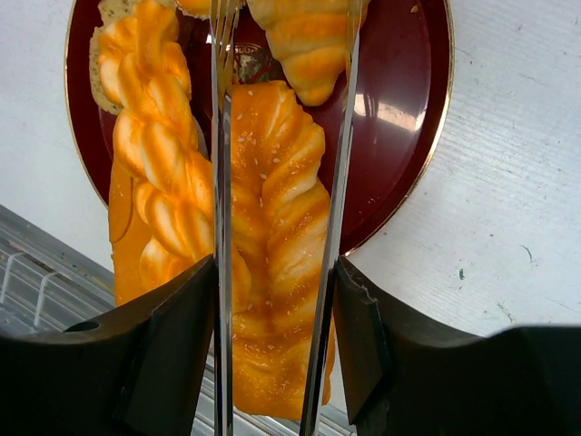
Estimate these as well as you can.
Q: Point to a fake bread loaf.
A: (277, 228)
